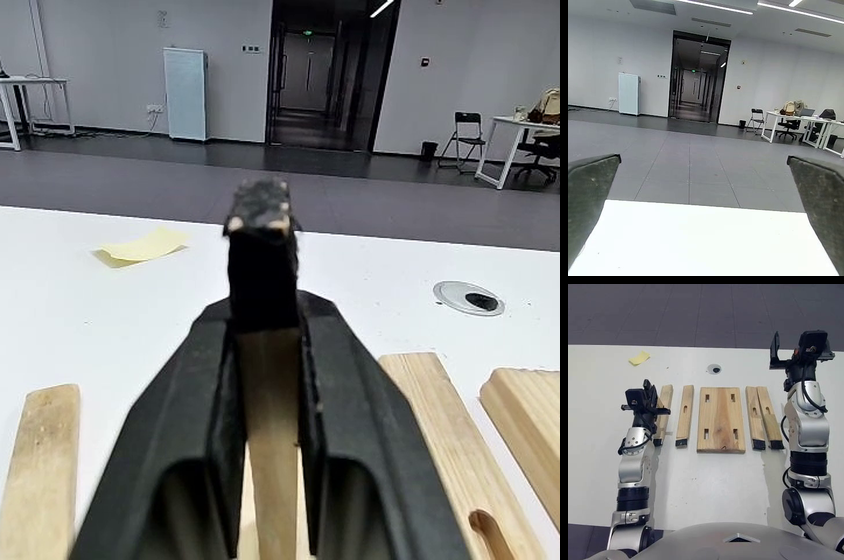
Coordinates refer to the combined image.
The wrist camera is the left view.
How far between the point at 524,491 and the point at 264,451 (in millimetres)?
140

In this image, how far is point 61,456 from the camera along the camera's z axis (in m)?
0.140

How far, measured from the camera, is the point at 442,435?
0.159m

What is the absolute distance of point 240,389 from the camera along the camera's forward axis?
0.075m

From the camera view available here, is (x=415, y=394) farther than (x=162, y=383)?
Yes

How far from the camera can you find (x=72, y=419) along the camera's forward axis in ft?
0.512

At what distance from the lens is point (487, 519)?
0.129 meters

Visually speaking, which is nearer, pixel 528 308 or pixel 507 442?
pixel 507 442

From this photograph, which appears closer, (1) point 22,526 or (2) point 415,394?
(1) point 22,526

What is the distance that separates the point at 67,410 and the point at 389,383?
0.513ft

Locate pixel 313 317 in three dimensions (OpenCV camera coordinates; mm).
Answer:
(7, 8, 75)

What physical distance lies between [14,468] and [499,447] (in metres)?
0.212

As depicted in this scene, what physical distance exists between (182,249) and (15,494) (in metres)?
0.239

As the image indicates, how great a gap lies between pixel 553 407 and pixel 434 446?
0.065 meters

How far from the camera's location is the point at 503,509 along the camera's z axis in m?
0.132

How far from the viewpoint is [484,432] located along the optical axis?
0.175m

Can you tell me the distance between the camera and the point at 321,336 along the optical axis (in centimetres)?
7.0

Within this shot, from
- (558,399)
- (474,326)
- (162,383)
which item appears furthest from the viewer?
(474,326)

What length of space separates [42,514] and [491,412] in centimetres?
20.3

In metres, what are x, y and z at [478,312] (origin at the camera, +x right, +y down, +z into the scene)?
(0.161, 0.026, 0.280)

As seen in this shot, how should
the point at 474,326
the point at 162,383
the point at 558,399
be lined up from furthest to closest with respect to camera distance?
the point at 474,326, the point at 558,399, the point at 162,383

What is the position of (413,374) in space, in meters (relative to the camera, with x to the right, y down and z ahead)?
(0.073, 0.052, 0.190)

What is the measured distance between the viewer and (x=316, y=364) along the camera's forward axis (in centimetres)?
6.4
